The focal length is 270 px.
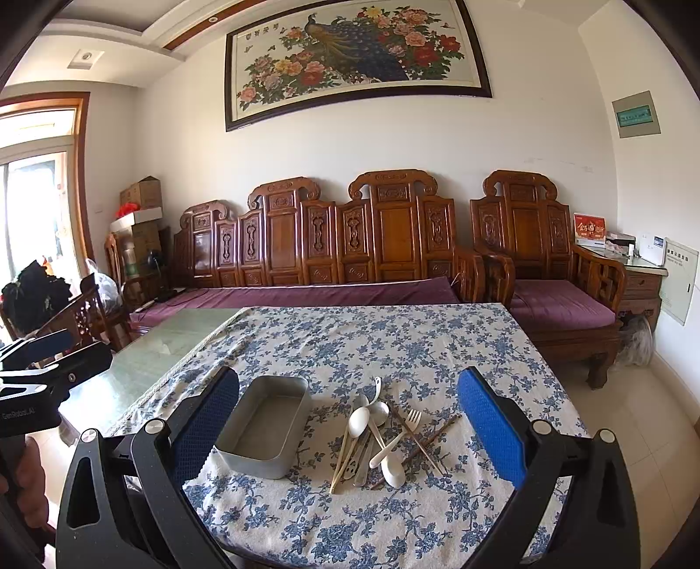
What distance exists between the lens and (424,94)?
1.248 metres

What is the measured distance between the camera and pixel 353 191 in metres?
1.528

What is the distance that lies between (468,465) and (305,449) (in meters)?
0.267

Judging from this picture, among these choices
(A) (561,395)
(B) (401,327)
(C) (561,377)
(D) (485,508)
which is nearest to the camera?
(D) (485,508)

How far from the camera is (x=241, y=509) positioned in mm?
277

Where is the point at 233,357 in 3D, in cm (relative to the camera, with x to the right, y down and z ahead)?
(-32.0, 17.2, 69.2)

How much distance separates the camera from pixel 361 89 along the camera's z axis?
1.313 m

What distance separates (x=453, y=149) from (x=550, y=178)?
2.228 feet

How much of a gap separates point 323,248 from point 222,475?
1.406 metres

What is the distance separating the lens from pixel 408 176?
56.22 inches

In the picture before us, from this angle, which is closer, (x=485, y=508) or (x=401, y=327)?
(x=485, y=508)

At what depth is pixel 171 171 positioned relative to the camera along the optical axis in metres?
1.750

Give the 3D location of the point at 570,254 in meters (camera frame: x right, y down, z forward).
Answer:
(1.366, -0.255, 1.226)

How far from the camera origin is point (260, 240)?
67.25 inches

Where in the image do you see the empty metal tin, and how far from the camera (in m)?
[267,431], 0.435 m

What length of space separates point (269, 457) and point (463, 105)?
185.7 cm

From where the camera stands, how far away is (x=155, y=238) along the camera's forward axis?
178.0cm

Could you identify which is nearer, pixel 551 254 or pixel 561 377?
pixel 561 377
